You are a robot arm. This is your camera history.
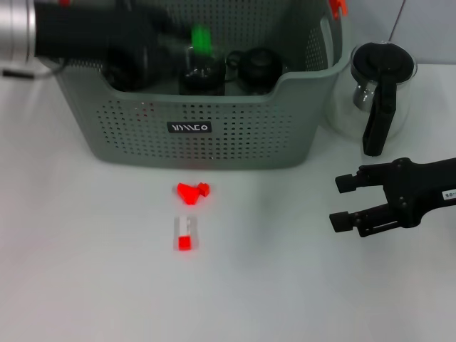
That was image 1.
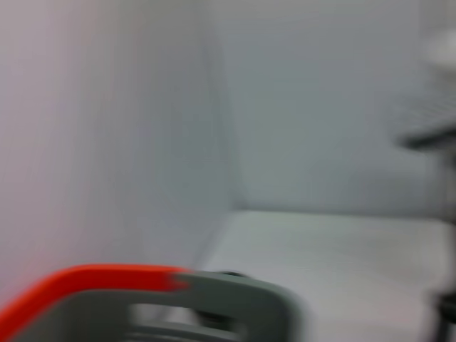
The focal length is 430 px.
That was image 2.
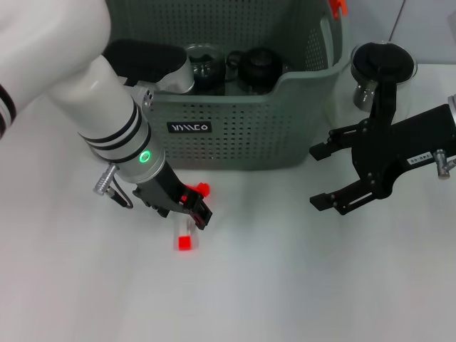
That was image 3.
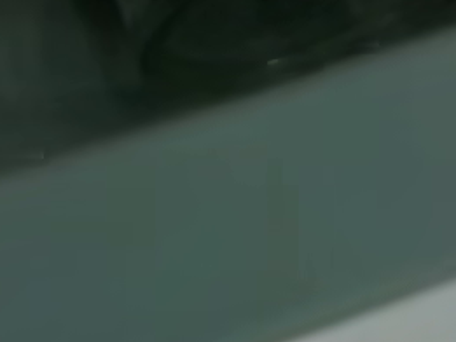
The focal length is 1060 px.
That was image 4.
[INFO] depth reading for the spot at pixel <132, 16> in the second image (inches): 23.2
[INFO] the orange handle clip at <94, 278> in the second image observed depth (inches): 16.5
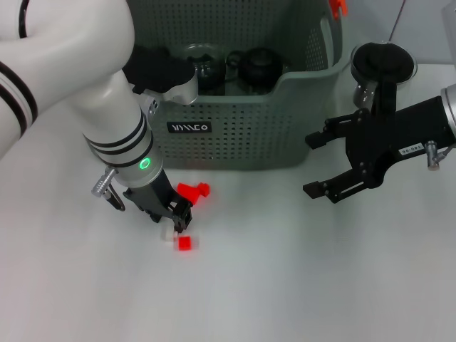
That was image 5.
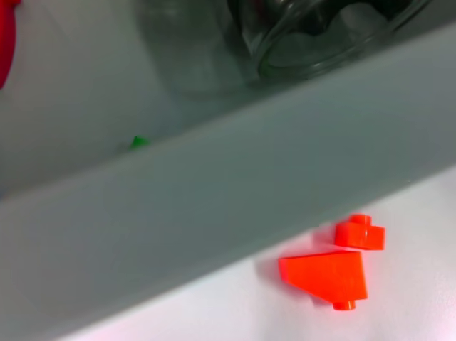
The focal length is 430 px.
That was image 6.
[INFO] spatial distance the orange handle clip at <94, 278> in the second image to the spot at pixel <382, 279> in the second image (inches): 17.1
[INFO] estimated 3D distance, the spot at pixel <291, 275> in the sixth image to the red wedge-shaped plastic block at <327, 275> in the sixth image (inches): 0.6
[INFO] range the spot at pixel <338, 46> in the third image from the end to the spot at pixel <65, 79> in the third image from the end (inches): 2.2
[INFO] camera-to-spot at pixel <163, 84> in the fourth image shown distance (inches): 8.1
